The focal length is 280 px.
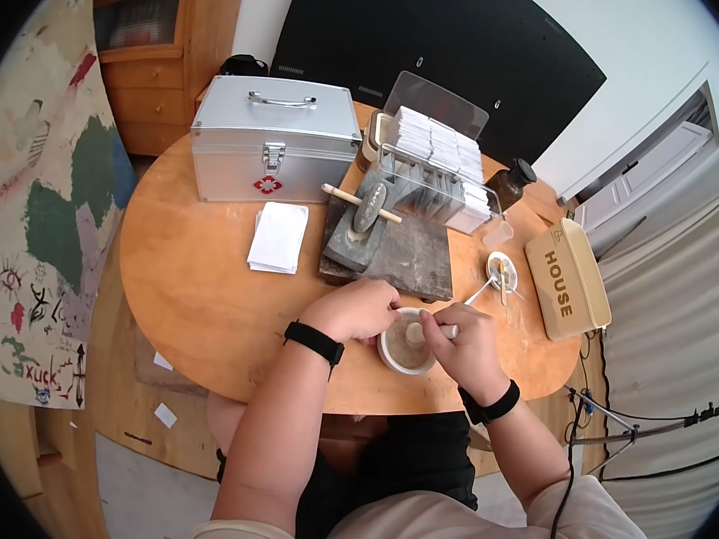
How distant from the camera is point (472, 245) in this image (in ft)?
1.939

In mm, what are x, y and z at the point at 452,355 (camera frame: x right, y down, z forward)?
(107, 100, 294)

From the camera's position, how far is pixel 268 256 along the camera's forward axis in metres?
0.376

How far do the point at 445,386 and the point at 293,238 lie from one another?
338 millimetres

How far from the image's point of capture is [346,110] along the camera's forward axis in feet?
1.208

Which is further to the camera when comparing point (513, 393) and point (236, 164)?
point (236, 164)

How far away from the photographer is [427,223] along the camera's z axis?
50.3 cm

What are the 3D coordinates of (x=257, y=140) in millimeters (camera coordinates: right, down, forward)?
(-135, -167, 315)

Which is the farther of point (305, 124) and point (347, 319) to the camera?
point (305, 124)

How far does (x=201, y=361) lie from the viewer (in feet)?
1.031

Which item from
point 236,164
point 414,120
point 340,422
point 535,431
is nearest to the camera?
point 535,431

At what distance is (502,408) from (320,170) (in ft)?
1.347

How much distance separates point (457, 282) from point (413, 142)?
0.287 meters

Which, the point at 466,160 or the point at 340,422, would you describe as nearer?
the point at 466,160

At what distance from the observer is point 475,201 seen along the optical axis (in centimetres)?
52.7

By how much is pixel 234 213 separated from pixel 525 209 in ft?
2.778

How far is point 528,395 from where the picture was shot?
47.4 centimetres

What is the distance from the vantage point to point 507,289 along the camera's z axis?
54.9 cm

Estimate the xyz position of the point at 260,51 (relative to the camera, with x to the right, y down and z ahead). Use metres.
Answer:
(-0.417, -0.886, 0.814)

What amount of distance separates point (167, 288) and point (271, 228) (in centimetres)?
18.4

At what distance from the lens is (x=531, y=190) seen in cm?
155.1

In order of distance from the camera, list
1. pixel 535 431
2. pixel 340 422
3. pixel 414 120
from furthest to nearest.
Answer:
pixel 340 422 > pixel 414 120 > pixel 535 431

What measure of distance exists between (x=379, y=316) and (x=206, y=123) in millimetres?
324
